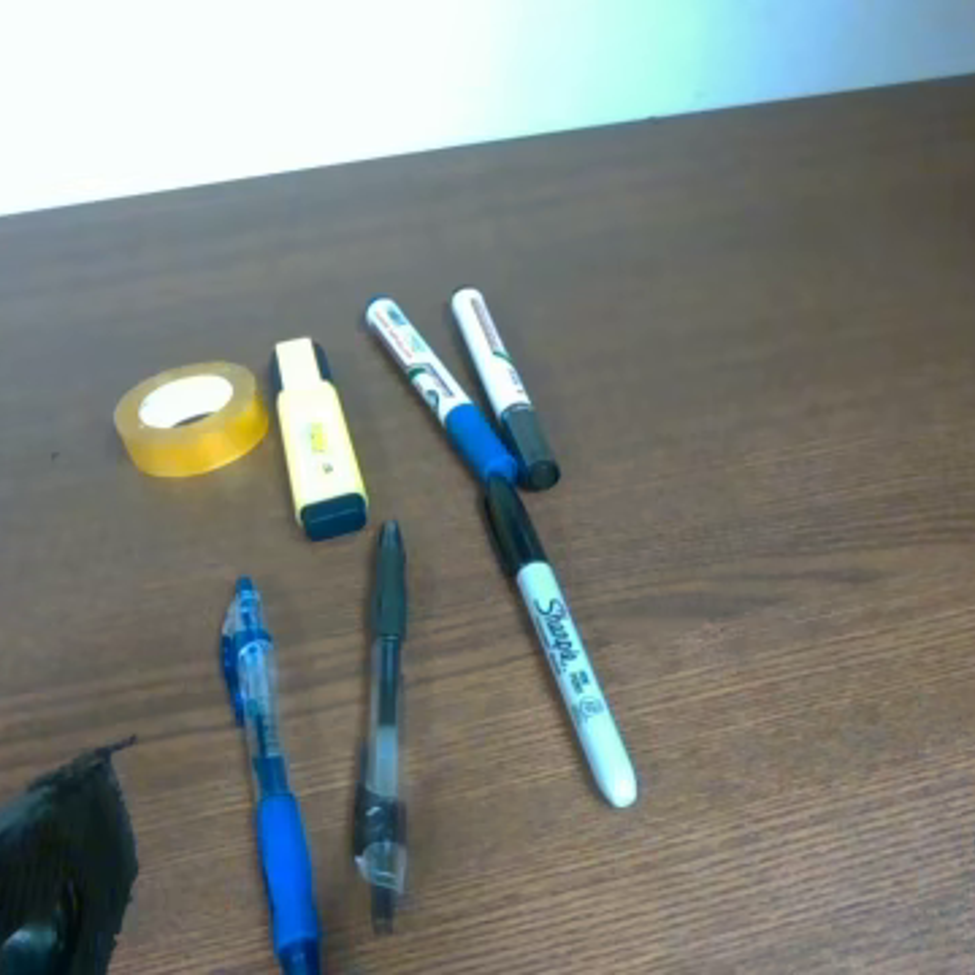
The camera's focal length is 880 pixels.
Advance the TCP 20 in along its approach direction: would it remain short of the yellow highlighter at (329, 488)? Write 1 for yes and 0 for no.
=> 0
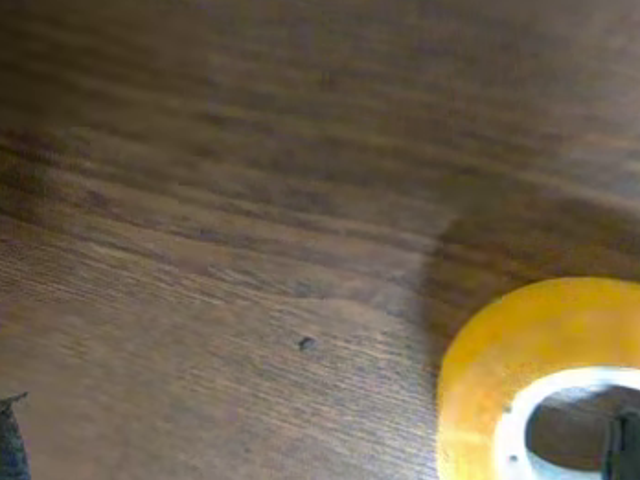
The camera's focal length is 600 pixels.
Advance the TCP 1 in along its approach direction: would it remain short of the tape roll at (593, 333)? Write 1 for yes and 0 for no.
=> 0
